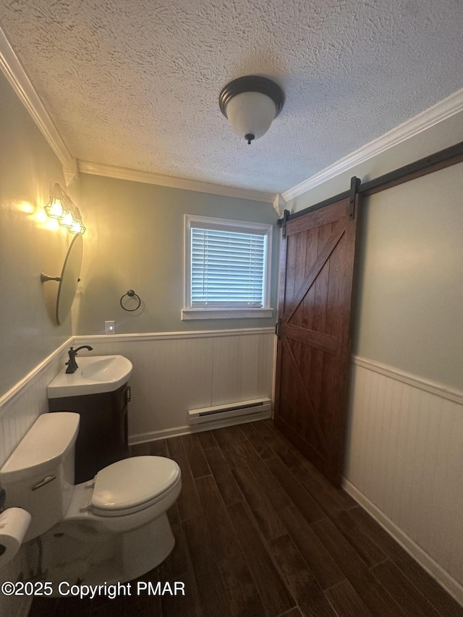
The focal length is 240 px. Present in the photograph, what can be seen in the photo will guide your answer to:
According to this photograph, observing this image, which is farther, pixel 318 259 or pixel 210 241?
pixel 210 241

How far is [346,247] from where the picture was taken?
1.68 meters

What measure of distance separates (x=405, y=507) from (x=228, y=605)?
1.08 m

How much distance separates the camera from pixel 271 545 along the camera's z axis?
133 cm

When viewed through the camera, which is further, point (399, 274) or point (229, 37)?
point (399, 274)

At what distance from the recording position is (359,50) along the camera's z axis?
36.2 inches

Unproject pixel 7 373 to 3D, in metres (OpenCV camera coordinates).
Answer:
(-0.90, 0.26, 0.95)

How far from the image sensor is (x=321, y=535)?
4.59 ft

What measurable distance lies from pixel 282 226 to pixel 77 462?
255 centimetres

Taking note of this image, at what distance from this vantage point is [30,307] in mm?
1168

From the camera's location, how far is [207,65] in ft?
3.28

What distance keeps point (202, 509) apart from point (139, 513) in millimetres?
615

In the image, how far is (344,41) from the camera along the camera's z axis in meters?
0.89

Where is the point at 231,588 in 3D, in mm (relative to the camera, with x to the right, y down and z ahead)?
(-2, 1348, 1139)

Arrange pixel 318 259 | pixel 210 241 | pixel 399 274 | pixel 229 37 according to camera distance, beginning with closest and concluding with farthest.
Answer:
pixel 229 37
pixel 399 274
pixel 318 259
pixel 210 241

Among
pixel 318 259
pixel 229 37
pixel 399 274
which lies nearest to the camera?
pixel 229 37

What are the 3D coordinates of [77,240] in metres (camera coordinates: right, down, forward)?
(-1.08, -0.48, 1.66)

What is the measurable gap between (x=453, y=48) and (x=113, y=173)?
6.91 feet

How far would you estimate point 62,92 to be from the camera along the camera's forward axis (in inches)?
46.0

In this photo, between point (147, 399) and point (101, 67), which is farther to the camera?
point (147, 399)

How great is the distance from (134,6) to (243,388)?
2619 mm

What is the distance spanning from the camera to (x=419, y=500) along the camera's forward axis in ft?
4.27

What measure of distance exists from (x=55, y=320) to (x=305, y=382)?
1973 mm
